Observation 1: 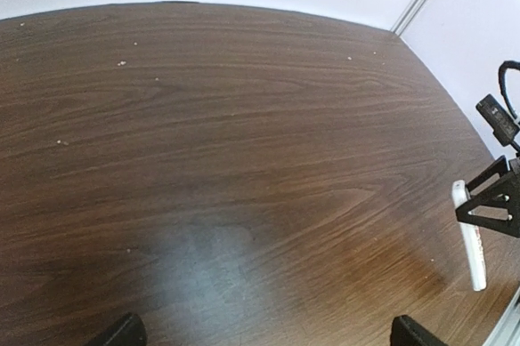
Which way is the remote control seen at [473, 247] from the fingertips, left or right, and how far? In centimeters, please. 23.4 cm to the right
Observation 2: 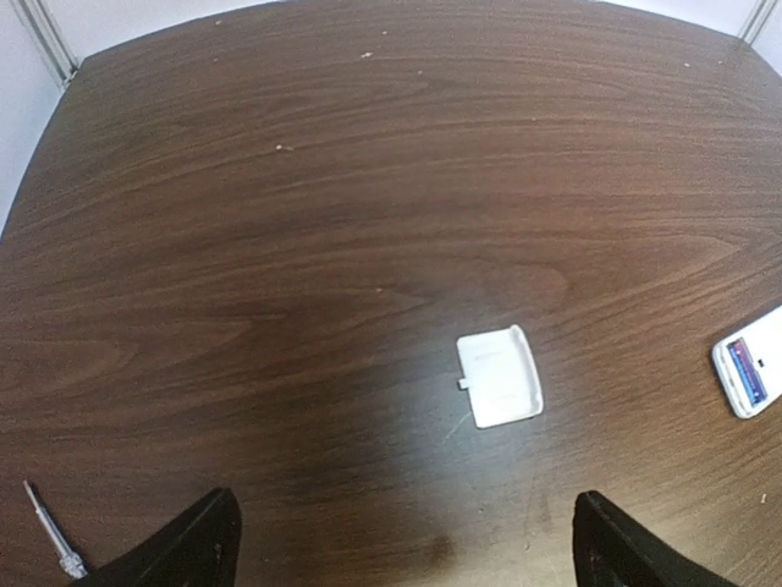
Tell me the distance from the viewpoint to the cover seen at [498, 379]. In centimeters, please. ~20.6 cm
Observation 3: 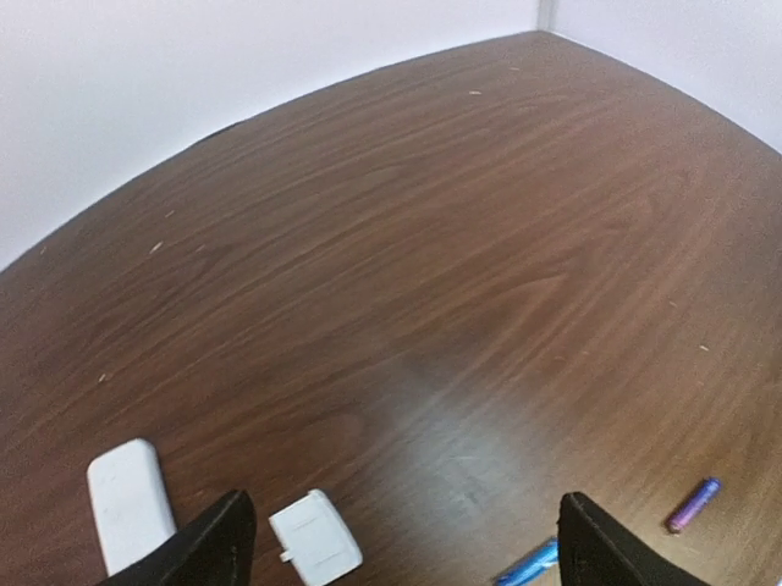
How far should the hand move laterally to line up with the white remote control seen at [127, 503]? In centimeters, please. 17.0 cm to the left
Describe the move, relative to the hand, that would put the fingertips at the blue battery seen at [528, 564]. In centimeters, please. 6.4 cm to the right / 10.8 cm down / 4.4 cm forward
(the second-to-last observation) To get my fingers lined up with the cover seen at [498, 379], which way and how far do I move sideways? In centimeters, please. 4.8 cm to the right
